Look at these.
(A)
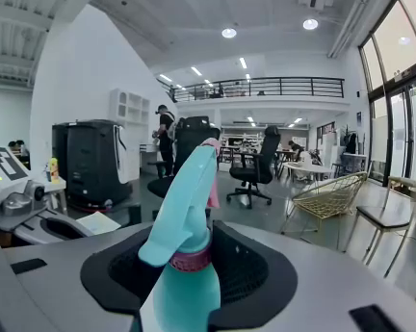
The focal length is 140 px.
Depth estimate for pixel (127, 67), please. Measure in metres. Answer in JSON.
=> {"value_m": 2.45}
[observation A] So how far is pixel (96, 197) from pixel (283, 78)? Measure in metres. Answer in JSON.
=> {"value_m": 6.18}
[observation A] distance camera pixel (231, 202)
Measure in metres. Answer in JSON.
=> {"value_m": 2.00}
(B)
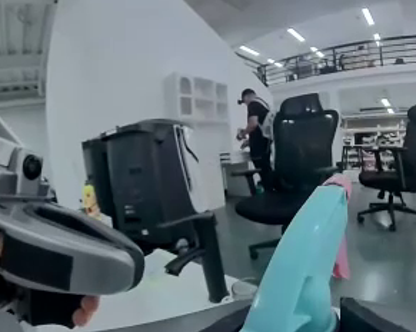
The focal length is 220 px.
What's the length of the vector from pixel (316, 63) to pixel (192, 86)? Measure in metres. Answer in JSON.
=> {"value_m": 3.80}
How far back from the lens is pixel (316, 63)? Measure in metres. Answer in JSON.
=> {"value_m": 4.94}
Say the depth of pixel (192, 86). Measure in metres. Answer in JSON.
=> {"value_m": 3.04}
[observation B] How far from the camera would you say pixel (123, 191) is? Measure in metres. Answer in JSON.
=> {"value_m": 1.71}
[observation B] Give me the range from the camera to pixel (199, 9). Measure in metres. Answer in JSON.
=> {"value_m": 6.20}
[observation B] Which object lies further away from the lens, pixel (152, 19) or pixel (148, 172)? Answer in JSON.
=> {"value": "pixel (152, 19)"}
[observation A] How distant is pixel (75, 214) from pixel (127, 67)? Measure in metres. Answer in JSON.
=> {"value_m": 3.01}
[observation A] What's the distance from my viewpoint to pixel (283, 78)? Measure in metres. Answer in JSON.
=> {"value_m": 4.51}
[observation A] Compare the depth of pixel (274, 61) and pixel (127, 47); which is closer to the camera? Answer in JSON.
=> {"value": "pixel (127, 47)"}
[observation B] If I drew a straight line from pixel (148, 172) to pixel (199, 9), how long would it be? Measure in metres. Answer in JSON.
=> {"value_m": 6.55}
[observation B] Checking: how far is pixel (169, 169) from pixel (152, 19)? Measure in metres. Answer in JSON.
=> {"value_m": 2.30}
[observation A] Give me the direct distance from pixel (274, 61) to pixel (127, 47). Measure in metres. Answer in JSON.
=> {"value_m": 5.15}
